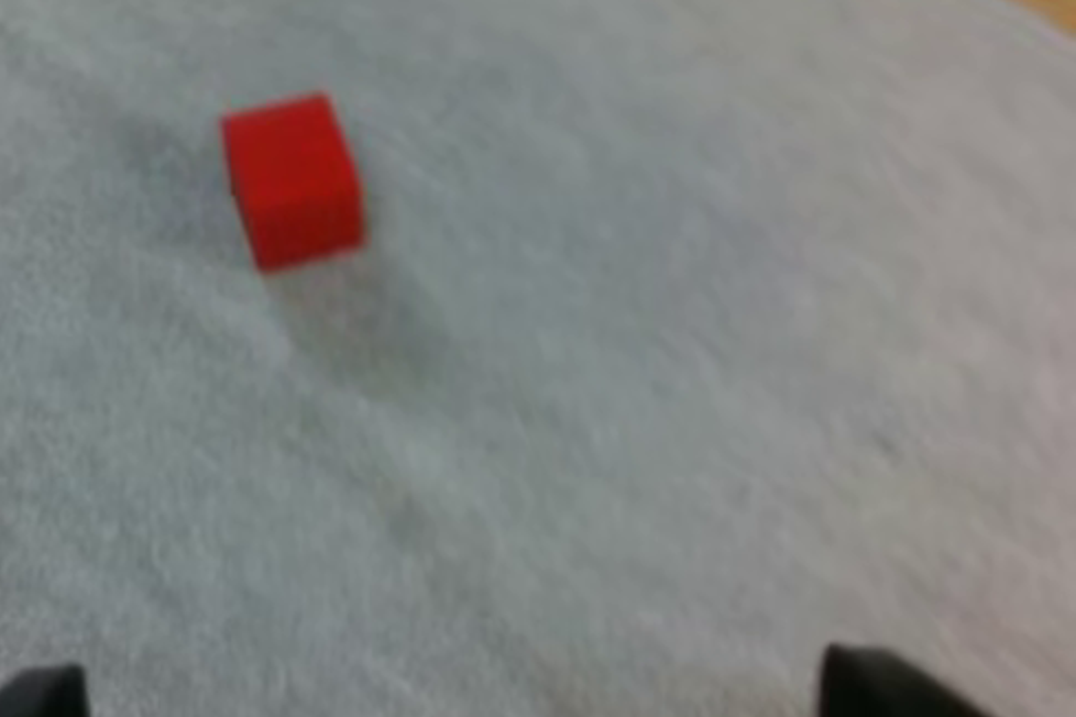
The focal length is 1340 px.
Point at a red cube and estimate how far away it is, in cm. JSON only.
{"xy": [295, 183], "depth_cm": 45.1}
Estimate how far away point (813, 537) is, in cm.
44.6
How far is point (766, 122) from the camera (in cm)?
50.9
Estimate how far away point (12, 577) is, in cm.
43.5
